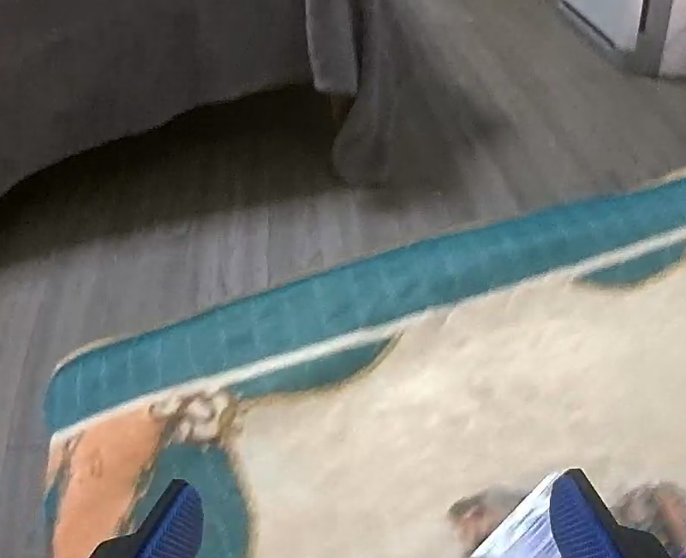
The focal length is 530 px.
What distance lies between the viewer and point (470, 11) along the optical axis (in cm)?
117.4

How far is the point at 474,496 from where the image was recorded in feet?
0.73

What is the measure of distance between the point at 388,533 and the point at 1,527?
20.60 inches

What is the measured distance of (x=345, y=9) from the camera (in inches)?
22.91

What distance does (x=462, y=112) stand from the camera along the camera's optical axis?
0.85 meters

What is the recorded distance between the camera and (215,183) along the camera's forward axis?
2.625 feet

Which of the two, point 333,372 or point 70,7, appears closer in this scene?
point 333,372

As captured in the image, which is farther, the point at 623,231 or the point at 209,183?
the point at 209,183

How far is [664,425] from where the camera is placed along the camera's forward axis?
22.6 centimetres

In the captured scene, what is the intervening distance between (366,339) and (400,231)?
41.3 centimetres

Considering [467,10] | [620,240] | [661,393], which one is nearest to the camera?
[661,393]

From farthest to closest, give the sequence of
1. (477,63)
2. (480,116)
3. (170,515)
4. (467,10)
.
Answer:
1. (467,10)
2. (477,63)
3. (480,116)
4. (170,515)

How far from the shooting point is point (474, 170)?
74.0 cm

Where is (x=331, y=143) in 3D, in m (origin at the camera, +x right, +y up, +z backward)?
(-0.021, 0.218, -0.827)

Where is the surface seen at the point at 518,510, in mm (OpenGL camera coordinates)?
(78, -102, -210)

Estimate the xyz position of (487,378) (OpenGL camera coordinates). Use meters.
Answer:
(0.074, -0.050, -0.259)

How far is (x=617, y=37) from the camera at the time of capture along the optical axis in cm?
90.0

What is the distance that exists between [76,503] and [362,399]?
16.5 cm

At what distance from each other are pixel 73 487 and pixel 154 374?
0.08 m

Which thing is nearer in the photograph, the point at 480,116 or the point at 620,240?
the point at 620,240

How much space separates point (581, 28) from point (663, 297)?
3.395ft

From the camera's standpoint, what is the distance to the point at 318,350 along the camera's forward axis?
27.8 centimetres

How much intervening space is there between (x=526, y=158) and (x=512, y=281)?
1.731ft
